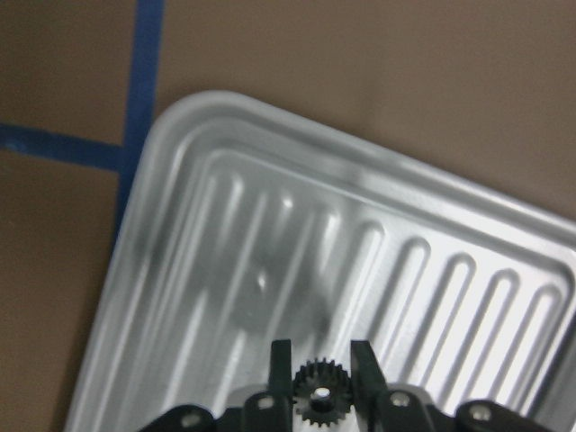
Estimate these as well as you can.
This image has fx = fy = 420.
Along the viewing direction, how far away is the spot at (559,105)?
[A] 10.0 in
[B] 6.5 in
B

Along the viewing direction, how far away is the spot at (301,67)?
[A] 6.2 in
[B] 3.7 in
A

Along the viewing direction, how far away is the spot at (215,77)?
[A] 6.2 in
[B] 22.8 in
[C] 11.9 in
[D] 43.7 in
A

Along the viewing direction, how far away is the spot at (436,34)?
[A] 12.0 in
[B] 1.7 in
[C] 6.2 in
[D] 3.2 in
C

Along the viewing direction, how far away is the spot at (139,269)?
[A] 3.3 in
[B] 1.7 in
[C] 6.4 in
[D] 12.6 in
C

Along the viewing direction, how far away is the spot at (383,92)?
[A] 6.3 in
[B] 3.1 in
A

